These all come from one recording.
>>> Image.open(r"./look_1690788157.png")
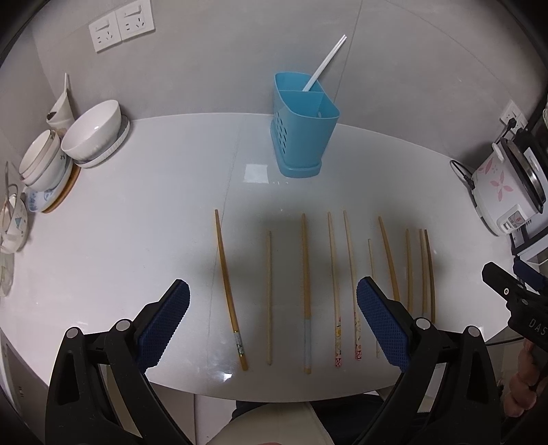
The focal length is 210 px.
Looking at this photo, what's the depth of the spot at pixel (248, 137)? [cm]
41.2cm
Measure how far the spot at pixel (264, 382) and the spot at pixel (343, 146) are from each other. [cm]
46.4cm
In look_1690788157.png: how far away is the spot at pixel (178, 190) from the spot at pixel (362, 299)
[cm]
33.9cm
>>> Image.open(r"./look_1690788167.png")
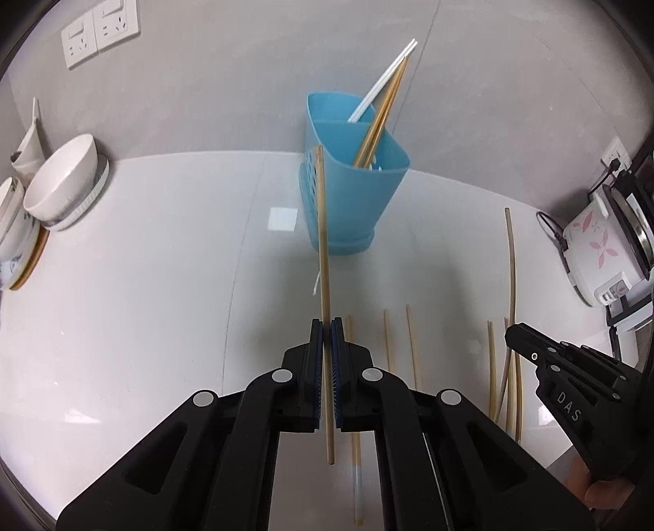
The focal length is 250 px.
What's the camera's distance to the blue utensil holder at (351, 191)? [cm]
21.4cm
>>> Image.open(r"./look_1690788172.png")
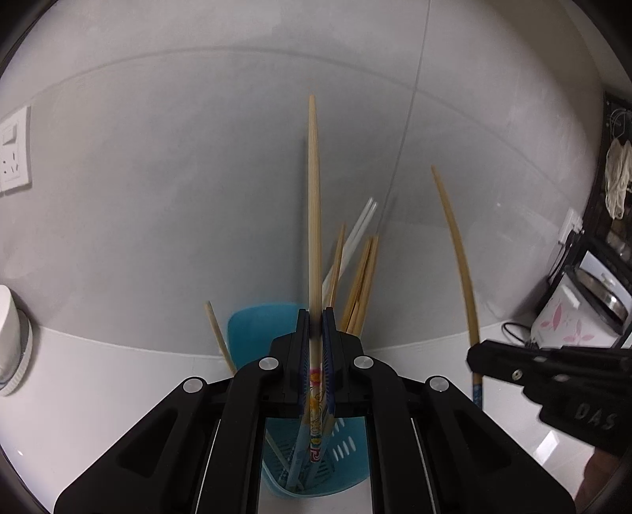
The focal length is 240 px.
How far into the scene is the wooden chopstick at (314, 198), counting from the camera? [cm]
13.6cm
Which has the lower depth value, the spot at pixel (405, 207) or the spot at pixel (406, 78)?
the spot at pixel (406, 78)
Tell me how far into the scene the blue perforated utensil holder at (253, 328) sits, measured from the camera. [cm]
21.0cm
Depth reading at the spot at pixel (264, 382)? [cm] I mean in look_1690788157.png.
22.3cm
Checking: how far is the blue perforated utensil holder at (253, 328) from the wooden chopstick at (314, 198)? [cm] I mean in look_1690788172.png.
13.4cm
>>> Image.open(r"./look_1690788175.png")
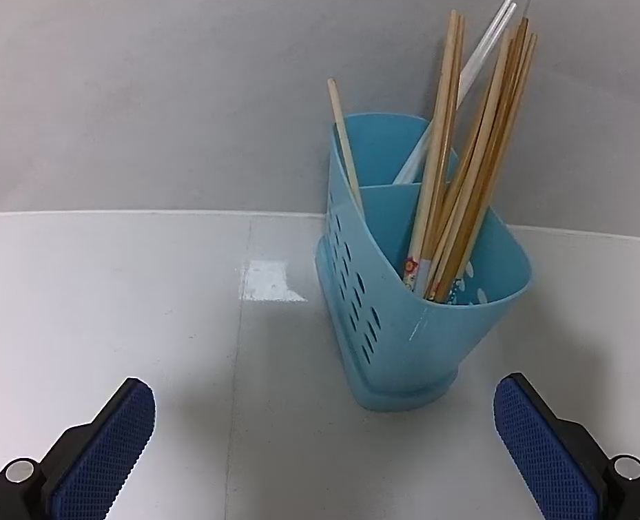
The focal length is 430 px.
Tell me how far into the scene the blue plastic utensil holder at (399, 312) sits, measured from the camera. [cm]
20.1cm
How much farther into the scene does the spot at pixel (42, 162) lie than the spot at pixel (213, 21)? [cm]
7.5cm
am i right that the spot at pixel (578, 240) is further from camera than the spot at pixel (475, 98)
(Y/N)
Y
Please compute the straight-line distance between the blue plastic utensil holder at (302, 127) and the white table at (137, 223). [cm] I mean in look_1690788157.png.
30.7cm
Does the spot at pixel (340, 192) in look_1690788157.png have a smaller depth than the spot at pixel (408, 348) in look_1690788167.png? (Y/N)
N
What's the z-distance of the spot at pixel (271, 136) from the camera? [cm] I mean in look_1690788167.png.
35.2cm
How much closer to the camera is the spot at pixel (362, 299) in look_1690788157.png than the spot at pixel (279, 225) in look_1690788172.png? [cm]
11.0cm
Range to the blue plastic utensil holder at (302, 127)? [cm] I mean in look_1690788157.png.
27.4cm
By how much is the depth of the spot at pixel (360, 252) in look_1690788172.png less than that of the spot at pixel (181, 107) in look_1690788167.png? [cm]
3.8cm
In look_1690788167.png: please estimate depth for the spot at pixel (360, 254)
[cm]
31.1cm
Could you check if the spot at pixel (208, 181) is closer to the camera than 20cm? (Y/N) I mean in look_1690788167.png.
N
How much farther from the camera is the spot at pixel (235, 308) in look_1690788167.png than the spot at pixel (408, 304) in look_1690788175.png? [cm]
6.7cm
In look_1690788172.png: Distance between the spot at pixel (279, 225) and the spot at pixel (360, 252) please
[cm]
8.6cm
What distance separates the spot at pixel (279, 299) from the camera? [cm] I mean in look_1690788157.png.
27.6cm
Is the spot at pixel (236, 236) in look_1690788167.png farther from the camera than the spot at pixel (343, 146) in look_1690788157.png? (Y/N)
N
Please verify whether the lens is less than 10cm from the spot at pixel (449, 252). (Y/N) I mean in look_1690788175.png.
N
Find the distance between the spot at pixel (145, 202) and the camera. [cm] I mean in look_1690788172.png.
16.8cm
